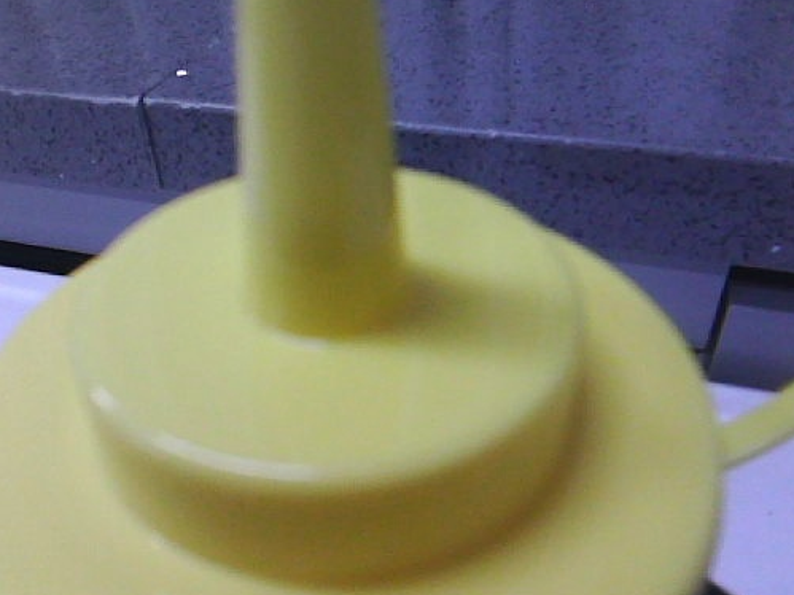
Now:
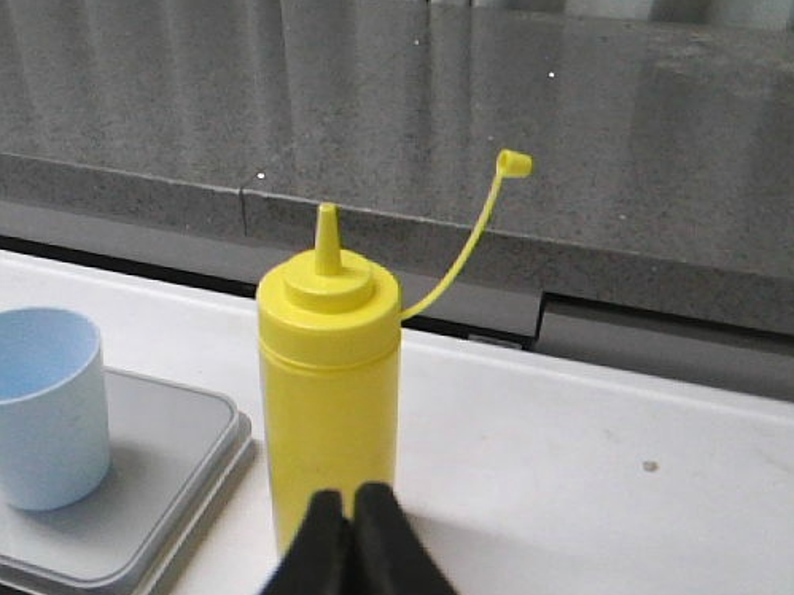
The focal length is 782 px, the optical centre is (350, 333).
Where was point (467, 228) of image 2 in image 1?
[588, 144]
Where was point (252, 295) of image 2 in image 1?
hidden
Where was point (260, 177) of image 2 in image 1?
[179, 75]
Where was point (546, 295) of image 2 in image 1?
[737, 271]
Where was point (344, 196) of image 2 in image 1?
hidden
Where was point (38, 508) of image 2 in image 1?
out of view
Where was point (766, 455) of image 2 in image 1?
out of view
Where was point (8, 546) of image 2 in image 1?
out of view
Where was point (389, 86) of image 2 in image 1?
out of view
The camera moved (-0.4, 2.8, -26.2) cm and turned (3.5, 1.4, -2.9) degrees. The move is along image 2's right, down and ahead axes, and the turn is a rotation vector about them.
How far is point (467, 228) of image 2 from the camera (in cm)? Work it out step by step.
In image 1: (588, 144)
Lens distortion: small
Without the rotation = (588, 144) rotated by (-3.5, -1.4, 2.9) degrees = (572, 207)
Shift in x = 572 − 467 = 105 px
Pixels from centre = 572 − 350 = 222 px
Depth = (focal length × move right − pixels from centre × move ahead) / shift = (782 × (-0.4) − 222 × (-26.2)) / 105 = (-312.8 − (-5816.4)) / 105 = 5503.6 / 105 = 52.4 cm
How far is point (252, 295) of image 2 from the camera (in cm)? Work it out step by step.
In image 1: hidden, so can't triangulate
Depth ≈ 63.9 cm
